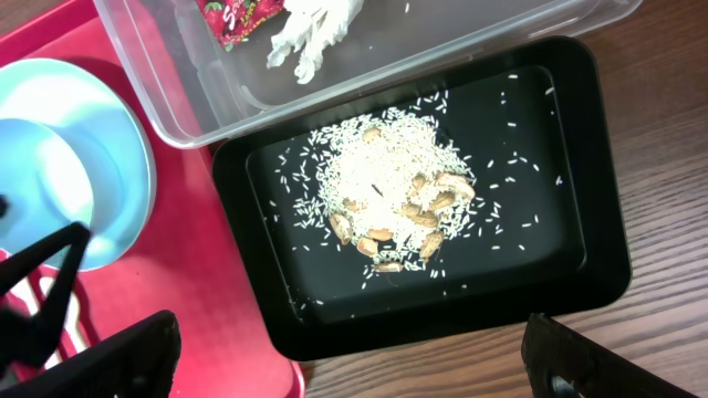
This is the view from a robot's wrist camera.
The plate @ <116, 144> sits 11.7 inches from the gripper's fingertips.
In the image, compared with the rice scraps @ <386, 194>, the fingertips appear lower.
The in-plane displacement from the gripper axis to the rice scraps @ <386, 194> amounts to 1.1 inches to the right and 1.7 inches down.
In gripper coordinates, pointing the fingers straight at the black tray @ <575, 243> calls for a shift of 6.8 inches to the right and 3.0 inches down.
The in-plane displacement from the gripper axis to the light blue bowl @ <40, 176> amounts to 11.4 inches to the left and 1.8 inches down.
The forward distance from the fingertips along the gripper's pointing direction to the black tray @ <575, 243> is 6.5 inches.
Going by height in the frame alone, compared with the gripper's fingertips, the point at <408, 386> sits lower.
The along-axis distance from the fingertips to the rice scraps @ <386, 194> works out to 7.4 inches.
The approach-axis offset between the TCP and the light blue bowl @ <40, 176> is 9.2 inches.
